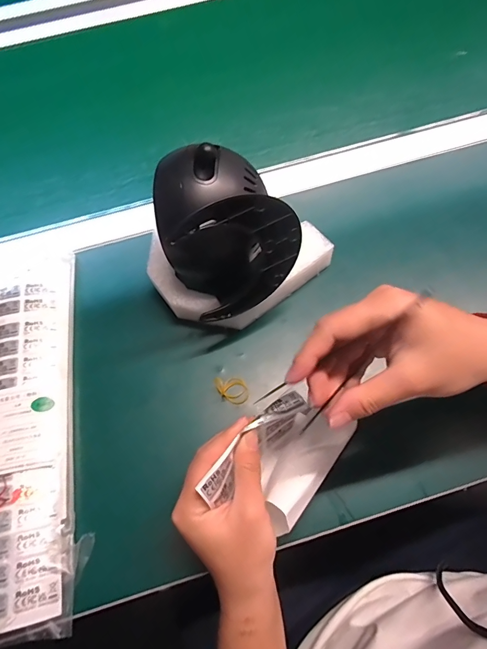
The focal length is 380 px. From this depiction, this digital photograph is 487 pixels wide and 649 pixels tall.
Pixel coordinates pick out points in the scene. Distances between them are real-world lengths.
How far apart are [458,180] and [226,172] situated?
31.3 centimetres

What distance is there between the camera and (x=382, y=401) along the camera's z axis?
225mm

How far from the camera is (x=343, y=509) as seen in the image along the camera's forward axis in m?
0.323

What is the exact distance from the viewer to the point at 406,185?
0.455 metres

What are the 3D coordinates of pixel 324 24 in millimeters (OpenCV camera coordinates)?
(169, -627, 799)

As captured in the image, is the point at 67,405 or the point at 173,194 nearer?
the point at 173,194

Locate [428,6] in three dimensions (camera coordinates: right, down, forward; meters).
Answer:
(0.403, -0.693, 0.833)

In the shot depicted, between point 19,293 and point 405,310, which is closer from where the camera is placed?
point 405,310

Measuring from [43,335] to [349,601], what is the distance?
0.414m

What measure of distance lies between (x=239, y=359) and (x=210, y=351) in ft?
0.097

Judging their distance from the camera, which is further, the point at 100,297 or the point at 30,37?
the point at 30,37

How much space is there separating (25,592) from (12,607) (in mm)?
12

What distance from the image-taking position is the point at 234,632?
26.1 cm

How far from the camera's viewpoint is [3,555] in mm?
298

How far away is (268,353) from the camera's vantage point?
0.388m

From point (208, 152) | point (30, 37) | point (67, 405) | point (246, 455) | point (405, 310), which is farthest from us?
point (30, 37)

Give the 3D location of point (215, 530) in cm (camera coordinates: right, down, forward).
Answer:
(-1.9, 14.0, 26.1)

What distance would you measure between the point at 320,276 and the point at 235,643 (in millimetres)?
319

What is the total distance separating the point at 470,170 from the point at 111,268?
43.8 centimetres

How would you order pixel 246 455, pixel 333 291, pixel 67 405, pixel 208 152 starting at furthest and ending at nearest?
pixel 333 291
pixel 67 405
pixel 208 152
pixel 246 455

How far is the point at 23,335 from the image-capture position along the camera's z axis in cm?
37.4

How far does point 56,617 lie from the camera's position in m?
0.295

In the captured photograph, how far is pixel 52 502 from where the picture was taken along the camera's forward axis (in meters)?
0.322
